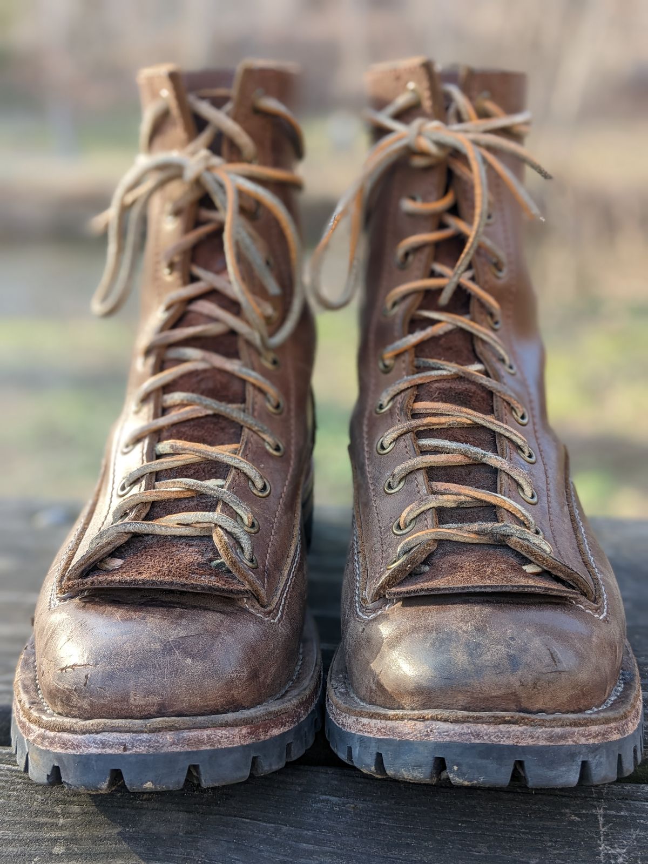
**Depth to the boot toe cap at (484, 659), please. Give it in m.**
It's about 0.46 meters away.

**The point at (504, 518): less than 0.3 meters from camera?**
No

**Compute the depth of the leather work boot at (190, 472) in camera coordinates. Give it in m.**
Maybe 0.52 meters.

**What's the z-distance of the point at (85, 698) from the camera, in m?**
0.46 meters or so.

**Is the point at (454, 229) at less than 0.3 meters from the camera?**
No

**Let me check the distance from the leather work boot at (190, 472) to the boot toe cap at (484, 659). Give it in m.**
About 0.14 meters.

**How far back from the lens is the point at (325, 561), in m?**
Approximately 0.65 meters.

